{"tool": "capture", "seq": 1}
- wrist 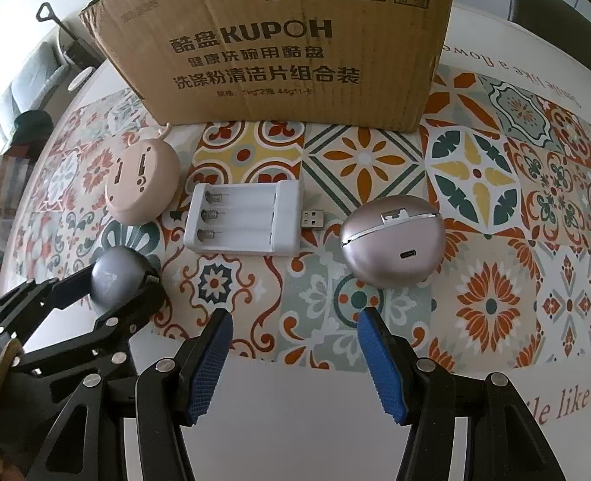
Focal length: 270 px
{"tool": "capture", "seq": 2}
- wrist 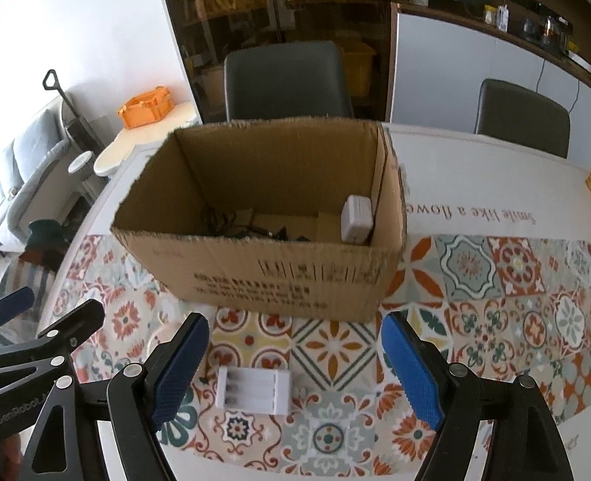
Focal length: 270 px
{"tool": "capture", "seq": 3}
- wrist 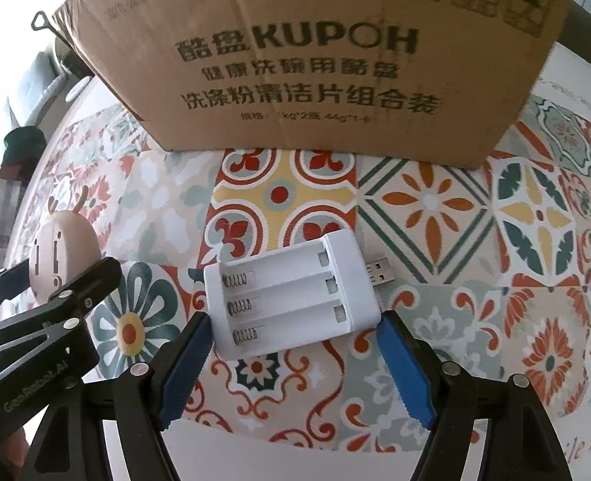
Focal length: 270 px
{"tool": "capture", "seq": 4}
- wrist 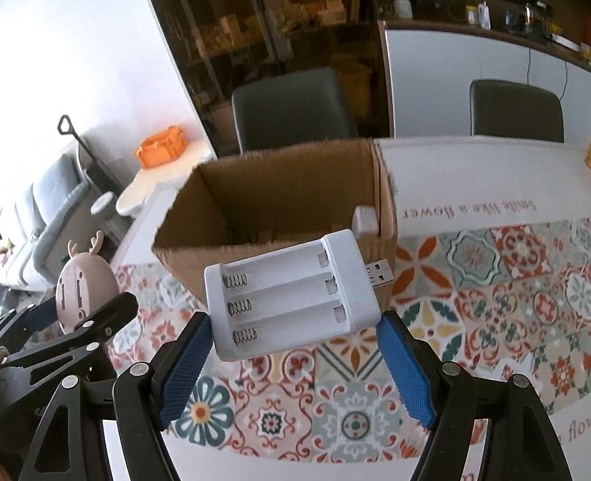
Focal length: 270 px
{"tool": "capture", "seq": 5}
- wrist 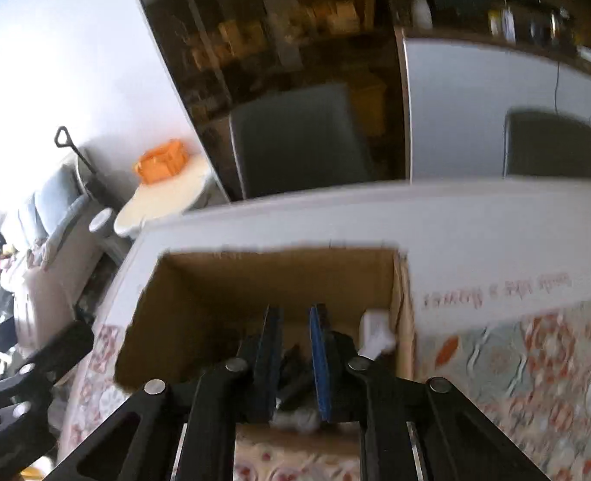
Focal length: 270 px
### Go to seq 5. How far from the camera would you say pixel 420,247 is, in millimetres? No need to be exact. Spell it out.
Three hundred sixty-nine millimetres

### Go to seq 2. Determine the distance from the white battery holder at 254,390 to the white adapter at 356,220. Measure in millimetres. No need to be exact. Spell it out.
Two hundred nine millimetres

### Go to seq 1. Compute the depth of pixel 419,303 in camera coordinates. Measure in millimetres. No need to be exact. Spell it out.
One hundred forty-four millimetres

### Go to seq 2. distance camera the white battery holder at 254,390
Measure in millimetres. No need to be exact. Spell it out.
Two hundred thirty-five millimetres

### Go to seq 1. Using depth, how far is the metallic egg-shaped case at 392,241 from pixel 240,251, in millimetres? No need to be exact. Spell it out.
Ninety millimetres

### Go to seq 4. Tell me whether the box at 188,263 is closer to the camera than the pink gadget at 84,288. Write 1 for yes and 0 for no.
0

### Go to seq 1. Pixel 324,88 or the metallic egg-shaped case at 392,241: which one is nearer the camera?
The metallic egg-shaped case at 392,241

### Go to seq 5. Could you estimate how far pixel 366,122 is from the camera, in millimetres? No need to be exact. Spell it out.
Nine hundred ninety-one millimetres

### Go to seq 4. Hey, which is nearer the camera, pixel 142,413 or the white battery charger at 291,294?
Pixel 142,413

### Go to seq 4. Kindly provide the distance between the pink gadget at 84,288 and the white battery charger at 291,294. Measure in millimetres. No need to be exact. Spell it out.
One hundred thirty millimetres

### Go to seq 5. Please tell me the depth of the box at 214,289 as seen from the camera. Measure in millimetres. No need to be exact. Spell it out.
Two hundred eighty-four millimetres

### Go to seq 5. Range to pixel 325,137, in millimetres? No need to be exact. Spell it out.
Seven hundred twenty-eight millimetres

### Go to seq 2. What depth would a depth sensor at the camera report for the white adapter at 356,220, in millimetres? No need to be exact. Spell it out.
Two hundred eighty-five millimetres

